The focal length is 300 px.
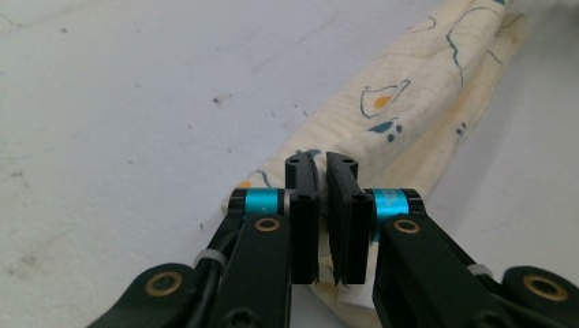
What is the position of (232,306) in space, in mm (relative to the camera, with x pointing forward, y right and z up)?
(48, -9, -23)

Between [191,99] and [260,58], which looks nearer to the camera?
[191,99]

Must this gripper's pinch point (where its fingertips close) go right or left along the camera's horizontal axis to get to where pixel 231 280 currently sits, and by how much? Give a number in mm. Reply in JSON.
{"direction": "left", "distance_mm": 20}

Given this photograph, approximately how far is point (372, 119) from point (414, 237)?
0.374ft

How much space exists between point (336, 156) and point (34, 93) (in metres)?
0.21

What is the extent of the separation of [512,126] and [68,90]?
11.65 inches

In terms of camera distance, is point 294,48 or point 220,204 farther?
point 294,48

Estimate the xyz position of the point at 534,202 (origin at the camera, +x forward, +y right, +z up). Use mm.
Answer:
(160, 133, -21)

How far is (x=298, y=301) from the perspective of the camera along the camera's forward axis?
0.12 metres

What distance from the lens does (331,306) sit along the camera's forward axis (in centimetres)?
10.7

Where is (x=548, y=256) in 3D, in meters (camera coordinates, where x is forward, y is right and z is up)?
(0.143, 0.125, -0.045)

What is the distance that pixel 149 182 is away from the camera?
0.16m

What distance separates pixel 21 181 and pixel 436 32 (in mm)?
276

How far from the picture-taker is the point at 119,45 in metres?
0.23

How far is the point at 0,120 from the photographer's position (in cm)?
17.8

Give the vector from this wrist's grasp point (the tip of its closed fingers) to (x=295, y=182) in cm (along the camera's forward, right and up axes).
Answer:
(-2.3, -0.8, 0.2)

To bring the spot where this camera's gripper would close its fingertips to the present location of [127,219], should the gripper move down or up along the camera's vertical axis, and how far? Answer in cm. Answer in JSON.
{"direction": "down", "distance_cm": 2.0}

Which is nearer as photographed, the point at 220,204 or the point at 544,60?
the point at 220,204

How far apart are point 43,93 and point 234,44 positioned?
135 mm

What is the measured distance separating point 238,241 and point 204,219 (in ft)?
0.29

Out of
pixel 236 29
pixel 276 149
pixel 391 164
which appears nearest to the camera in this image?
pixel 391 164

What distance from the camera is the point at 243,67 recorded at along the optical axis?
21.8cm

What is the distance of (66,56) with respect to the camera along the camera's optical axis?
21.8 cm

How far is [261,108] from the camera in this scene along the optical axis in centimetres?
19.4

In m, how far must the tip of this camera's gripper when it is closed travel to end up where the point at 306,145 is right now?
0.06

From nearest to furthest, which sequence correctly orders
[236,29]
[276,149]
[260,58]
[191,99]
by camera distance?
[276,149], [191,99], [260,58], [236,29]

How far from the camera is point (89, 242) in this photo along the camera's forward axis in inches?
5.38
